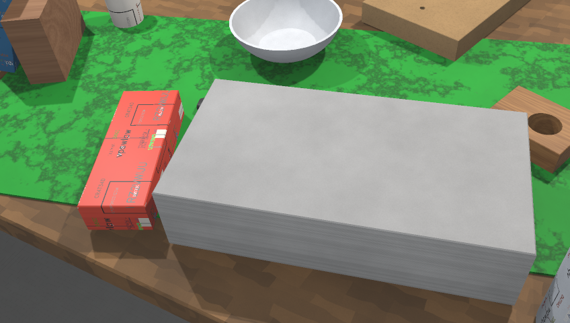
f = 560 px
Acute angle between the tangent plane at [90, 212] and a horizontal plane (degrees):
90
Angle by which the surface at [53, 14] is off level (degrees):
90
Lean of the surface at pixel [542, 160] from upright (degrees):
0
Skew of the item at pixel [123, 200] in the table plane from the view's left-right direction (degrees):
87
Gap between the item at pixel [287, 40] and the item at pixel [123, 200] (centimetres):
8.6
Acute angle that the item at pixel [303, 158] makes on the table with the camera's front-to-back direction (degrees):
72
